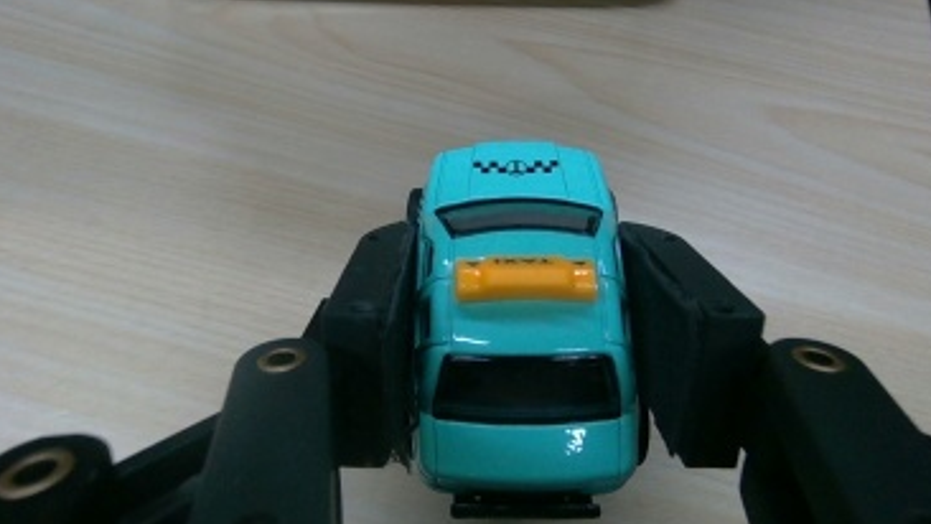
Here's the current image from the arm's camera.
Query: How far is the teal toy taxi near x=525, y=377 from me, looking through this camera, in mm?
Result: around 77 mm
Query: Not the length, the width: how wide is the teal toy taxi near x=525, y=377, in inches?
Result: around 1.2 in
